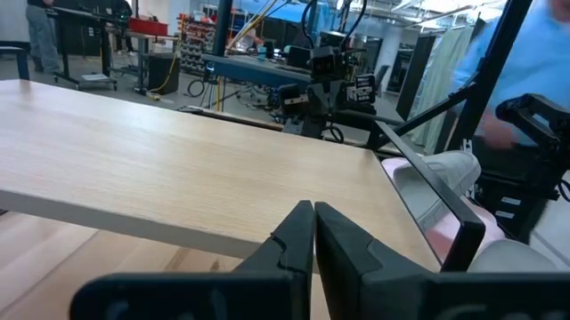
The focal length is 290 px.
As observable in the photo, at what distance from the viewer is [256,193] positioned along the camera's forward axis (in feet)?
0.640

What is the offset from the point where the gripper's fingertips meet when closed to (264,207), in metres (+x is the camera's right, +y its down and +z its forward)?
(-0.024, 0.009, 0.071)

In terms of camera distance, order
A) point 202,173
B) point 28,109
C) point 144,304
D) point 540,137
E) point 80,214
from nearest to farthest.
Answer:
point 144,304 → point 80,214 → point 202,173 → point 28,109 → point 540,137

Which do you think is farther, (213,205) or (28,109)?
(28,109)

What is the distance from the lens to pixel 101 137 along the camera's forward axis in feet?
0.749

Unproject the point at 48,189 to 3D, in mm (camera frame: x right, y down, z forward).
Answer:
(-131, 15, 157)

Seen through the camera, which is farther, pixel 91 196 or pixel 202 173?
pixel 202 173

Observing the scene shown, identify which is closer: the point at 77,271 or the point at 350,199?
the point at 350,199

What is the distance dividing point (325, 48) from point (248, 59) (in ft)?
2.678

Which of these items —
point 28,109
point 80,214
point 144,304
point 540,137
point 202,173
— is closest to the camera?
point 144,304

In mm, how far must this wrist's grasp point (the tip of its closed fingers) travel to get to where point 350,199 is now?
105

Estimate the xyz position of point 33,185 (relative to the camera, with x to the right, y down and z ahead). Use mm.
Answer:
(-141, 12, 158)

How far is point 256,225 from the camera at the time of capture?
0.162m

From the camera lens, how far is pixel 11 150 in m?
0.187

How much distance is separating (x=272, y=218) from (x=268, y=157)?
0.091 meters

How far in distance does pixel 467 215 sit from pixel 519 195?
815 millimetres

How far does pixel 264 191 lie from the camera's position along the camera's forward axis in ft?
0.655

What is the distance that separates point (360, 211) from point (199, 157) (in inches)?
5.06

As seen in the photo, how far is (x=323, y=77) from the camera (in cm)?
53.3

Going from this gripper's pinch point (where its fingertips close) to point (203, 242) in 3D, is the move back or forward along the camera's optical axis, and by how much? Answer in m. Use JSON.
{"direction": "forward", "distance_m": 0.040}

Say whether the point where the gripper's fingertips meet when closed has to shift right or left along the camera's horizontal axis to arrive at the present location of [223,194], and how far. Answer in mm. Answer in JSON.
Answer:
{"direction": "left", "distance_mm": 51}

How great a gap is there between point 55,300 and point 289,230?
254 millimetres

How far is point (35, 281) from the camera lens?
240 mm

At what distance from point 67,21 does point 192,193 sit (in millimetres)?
4265

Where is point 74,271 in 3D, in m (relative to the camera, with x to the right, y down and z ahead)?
(-0.191, 0.097, 0.255)

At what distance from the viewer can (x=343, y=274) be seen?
68 mm

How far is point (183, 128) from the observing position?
284 millimetres
